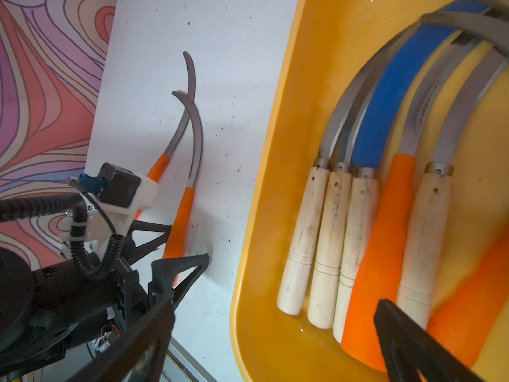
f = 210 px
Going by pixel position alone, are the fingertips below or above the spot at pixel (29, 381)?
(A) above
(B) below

A

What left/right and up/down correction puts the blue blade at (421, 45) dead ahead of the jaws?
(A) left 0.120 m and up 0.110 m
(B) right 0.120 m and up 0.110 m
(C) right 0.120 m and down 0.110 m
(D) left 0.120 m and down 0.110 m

B

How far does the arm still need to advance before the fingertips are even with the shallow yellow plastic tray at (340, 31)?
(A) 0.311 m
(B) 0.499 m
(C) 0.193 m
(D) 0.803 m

C

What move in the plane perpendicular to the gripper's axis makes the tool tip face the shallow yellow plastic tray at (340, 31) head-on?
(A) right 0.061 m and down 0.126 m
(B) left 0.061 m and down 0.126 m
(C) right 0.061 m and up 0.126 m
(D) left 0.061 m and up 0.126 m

C

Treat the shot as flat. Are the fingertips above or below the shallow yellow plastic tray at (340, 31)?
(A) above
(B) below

B

